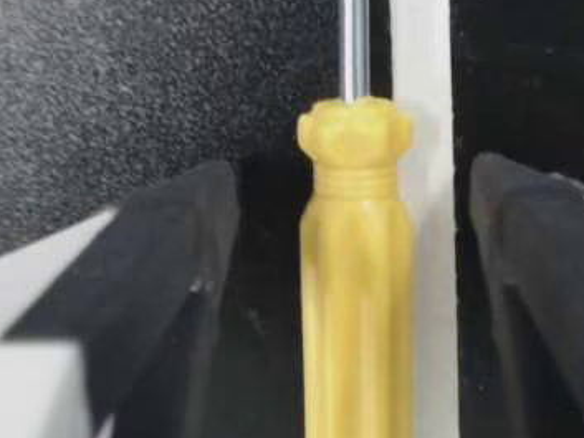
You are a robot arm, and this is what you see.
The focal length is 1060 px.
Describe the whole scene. A screwdriver with a yellow, fluted handle and a shiny shaft lies upright in the frame between two blurry dark gripper fingers. Behind it are dark surfaces, with a whitish strip running alongside the handle on the right. Some white shapes are also visible at the lower left.
Find the distance between pixel (472, 351) and the camera. Use cm. Roughly is fine. Write numbers in words. seventeen centimetres
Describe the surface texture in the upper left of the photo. Dark and finely pebbled
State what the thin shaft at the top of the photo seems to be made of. It seems to be made of shiny metal.
What's the depth of pixel (320, 90) in this frame (cm)? Roughly is fine. Write numbers in words. seventeen centimetres
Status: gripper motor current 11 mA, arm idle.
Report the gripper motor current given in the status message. 11 mA
Give the depth of the yellow-handled screwdriver @ (358, 324) relative to the camera. Use cm. Roughly is fine. Write numbers in words. fifteen centimetres
